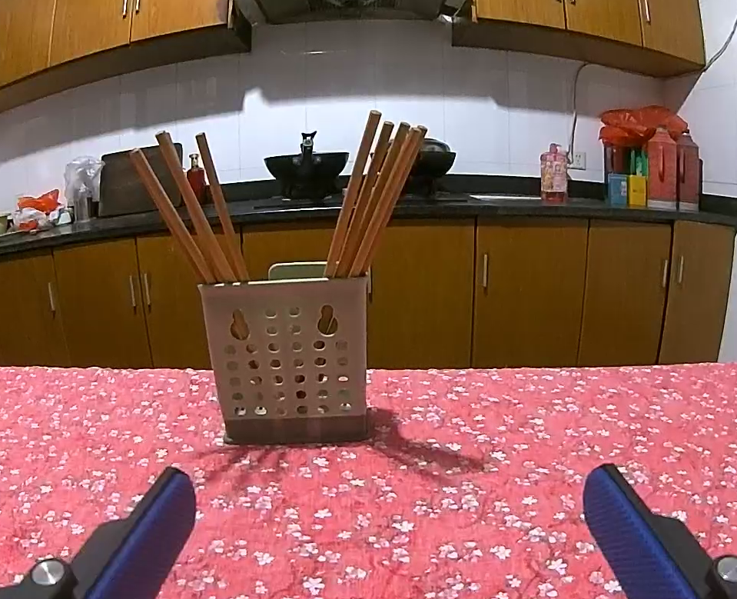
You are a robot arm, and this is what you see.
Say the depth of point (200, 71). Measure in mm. 1870 mm.
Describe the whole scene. A pale plastic holder with wooden chopsticks stands on a red cloth printed with small white flowers, and two blue and black gripper fingers reach in from the bottom corners. Behind it is a kitchen with brown wooden cabinets, a dark counter and a white tiled wall. Dark pans, bottles and bags sit along the counter.
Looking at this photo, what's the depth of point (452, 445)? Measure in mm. 384 mm.
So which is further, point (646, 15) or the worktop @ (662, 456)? Point (646, 15).
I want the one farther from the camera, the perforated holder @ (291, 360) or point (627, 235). Point (627, 235).
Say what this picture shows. A robot gripper's view of a holder full of wooden chopsticks on a floral red cloth, with a kitchen counter and cabinets behind.
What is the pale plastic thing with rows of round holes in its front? A chopstick holder
